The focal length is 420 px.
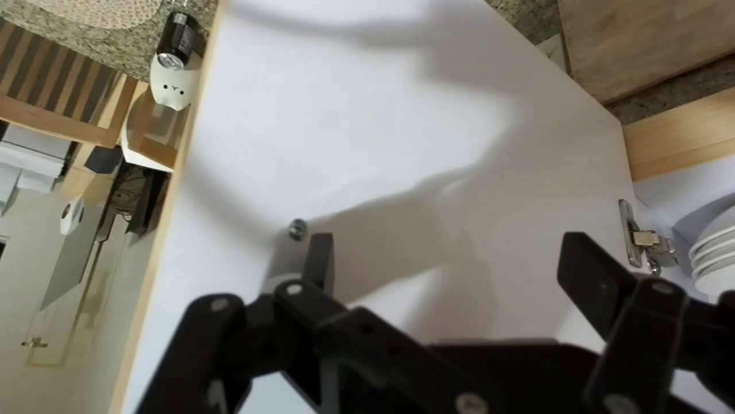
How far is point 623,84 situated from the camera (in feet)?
2.34

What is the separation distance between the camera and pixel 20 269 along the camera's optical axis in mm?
2825

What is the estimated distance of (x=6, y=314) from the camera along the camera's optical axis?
2.75 m

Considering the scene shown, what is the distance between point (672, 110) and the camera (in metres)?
0.40

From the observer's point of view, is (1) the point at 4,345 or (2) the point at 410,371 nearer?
(2) the point at 410,371

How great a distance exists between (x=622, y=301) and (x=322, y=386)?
0.09 m

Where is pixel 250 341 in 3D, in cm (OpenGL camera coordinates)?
(-3.1, -3.5, -11.1)

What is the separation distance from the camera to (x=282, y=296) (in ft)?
0.36

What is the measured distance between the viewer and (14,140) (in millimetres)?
2115

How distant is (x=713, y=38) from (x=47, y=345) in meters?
3.74

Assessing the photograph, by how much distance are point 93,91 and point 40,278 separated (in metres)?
2.29

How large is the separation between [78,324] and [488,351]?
374.8 centimetres

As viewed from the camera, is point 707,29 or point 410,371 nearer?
point 410,371

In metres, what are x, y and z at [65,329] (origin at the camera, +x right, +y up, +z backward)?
(-2.161, -0.865, -2.991)

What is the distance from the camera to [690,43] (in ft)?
2.14

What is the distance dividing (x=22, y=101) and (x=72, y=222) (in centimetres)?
165.0

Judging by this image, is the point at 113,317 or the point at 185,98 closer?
the point at 185,98

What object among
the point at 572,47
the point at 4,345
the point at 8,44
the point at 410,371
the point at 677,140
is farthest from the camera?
the point at 4,345

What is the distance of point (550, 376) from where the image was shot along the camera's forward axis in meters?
0.09

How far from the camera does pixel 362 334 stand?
0.09 m

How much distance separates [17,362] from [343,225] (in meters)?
3.60

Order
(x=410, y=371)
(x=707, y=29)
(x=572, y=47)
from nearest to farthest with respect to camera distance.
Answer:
1. (x=410, y=371)
2. (x=707, y=29)
3. (x=572, y=47)

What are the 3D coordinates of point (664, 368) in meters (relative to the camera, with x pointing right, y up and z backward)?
(0.056, -0.031, -0.081)
